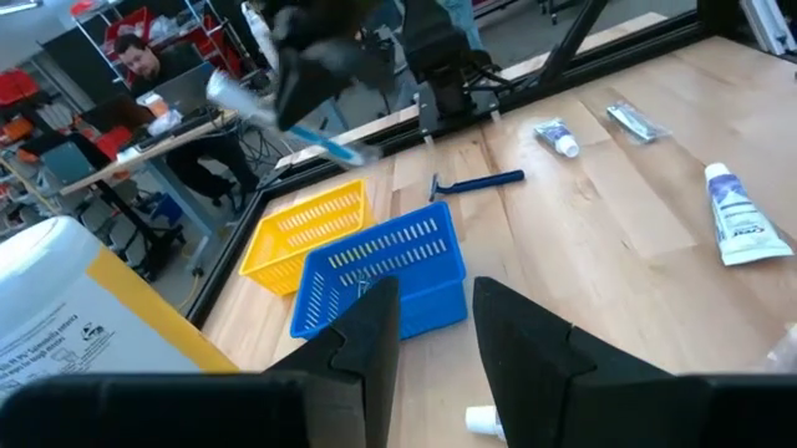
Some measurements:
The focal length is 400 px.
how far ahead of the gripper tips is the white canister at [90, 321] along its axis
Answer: 4.8 inches
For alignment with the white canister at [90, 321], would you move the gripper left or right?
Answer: left
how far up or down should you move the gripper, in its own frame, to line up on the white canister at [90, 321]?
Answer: down: 3.5 inches
